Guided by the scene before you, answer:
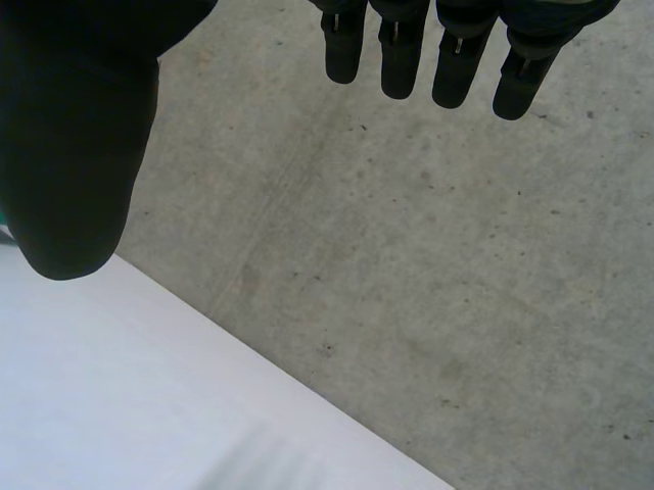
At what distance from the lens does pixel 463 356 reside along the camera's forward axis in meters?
0.626

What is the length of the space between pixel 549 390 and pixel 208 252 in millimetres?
595

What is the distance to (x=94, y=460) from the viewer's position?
33.0 centimetres

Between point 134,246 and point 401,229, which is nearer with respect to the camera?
point 401,229

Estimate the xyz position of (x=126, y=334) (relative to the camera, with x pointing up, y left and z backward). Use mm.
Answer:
(-123, 261, -530)

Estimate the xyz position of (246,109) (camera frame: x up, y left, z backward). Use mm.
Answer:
(235, 137, -716)

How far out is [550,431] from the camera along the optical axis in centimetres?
59.5

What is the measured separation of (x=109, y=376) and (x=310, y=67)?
55.6 centimetres

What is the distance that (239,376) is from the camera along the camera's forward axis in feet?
1.932

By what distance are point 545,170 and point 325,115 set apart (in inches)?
14.08

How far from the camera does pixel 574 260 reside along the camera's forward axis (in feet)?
1.948

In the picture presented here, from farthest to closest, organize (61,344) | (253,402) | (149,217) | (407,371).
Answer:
(149,217) > (407,371) > (253,402) > (61,344)

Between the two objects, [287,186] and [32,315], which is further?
[287,186]

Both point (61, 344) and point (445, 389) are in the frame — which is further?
point (445, 389)

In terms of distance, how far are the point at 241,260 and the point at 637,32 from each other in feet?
2.304

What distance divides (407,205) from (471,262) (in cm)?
13.4

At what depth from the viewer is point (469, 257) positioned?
627 millimetres

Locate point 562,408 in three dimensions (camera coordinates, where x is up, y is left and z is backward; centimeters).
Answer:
(-24.9, -35.5, -59.3)

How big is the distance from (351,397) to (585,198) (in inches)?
18.72

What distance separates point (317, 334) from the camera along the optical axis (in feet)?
2.228

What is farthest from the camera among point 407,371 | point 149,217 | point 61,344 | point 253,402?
point 149,217

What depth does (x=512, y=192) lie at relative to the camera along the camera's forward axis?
2.018 ft

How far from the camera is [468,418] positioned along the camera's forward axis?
2.040 feet
